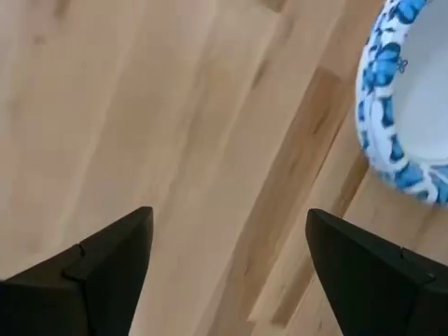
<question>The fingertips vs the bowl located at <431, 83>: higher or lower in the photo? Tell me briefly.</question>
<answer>The fingertips are lower in the photo.</answer>
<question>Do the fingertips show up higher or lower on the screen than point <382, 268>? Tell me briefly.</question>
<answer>The fingertips are higher in the image.</answer>
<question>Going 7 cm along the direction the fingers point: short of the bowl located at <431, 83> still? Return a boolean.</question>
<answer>True</answer>
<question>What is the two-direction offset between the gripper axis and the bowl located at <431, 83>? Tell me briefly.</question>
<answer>The move is 17.8 cm to the right and 3.8 cm up.</answer>
